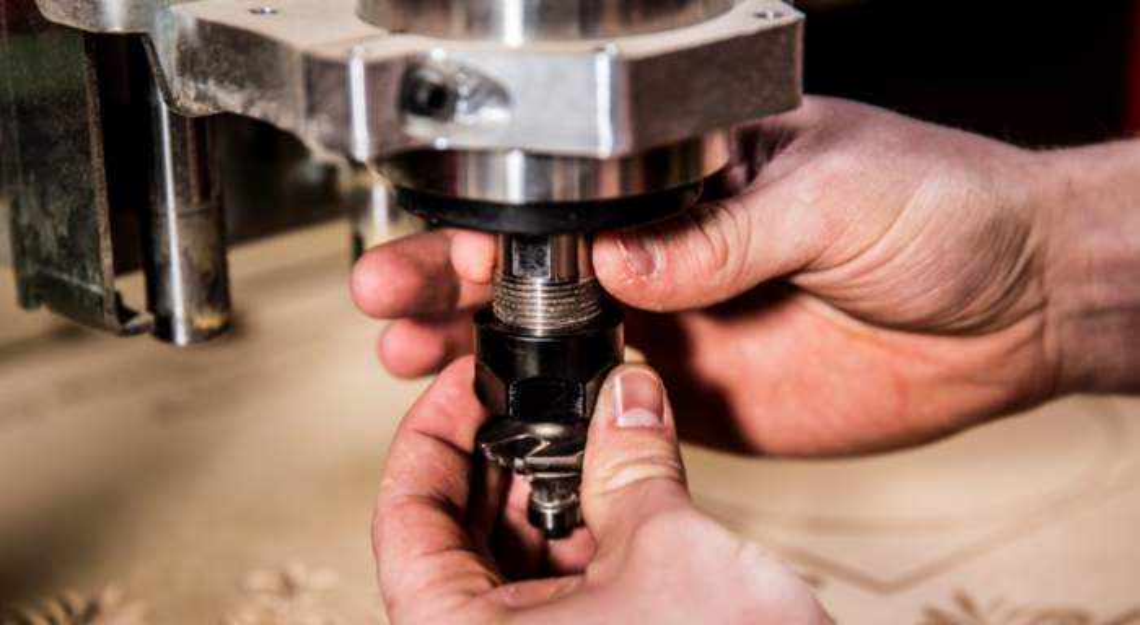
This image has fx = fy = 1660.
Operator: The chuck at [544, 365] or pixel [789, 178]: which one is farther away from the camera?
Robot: Pixel [789, 178] is further.
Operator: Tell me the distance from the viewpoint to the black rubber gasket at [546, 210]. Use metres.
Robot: The camera is 0.362 m from the black rubber gasket at [546, 210].
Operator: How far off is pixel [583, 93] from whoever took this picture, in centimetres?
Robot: Maybe 33.3 cm.
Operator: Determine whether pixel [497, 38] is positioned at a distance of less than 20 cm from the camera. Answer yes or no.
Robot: No
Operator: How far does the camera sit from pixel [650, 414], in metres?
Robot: Its depth is about 0.427 m.
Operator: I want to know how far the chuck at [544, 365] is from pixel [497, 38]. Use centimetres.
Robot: I'd say 8.7 cm.
